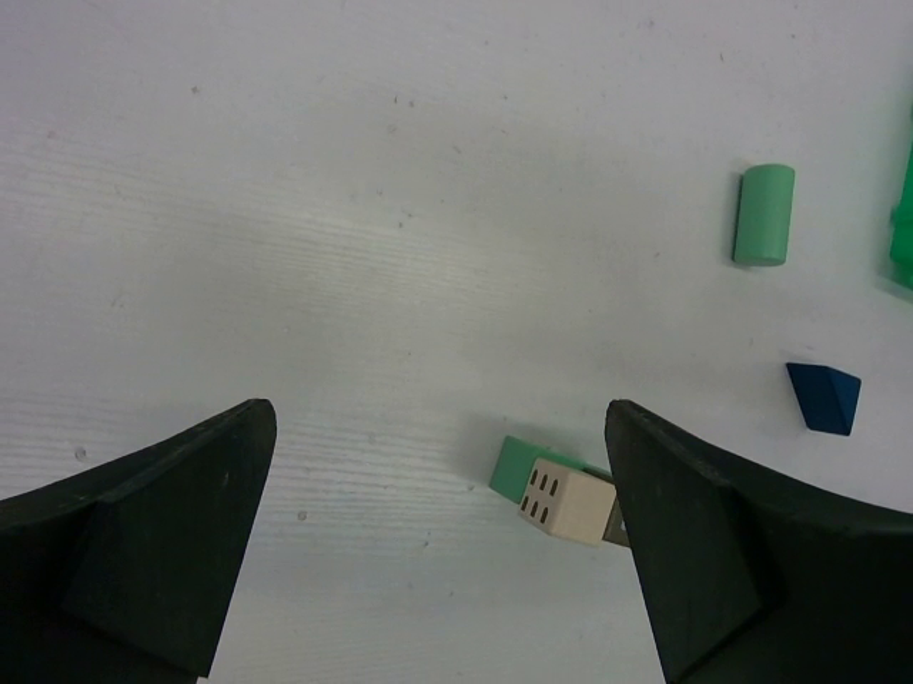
[request] If the robot collected items in top-down order as shown in the photo, which of the green block at (511,473) or the green cylinder at (765,205) would be collected later?
Options: the green cylinder | the green block
[reply] the green block
[request] If you edit the photo so the green block at (511,473) and the green cylinder at (765,205) trade places, would the green cylinder at (765,205) then be on the right or left of the green block at (511,473)?
Options: right | left
[reply] left
